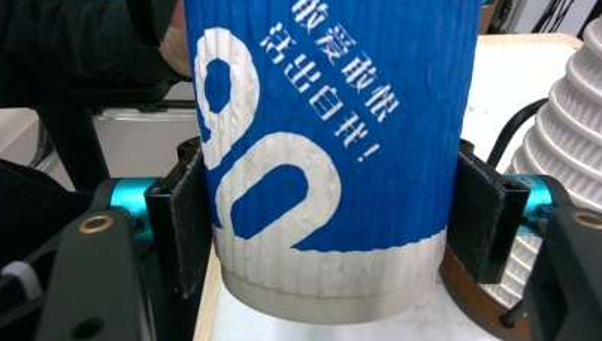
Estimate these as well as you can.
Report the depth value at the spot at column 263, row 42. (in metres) Looks like 0.064 m.
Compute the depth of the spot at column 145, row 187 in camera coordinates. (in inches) Roughly 3.3 in from the viewpoint.
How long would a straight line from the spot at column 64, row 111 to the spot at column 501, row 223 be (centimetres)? About 46.3 cm, straight-line.
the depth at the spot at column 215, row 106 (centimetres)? Its depth is about 7.2 cm.
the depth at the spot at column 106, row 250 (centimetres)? 6.0 cm.
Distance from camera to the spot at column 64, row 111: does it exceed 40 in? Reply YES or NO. NO
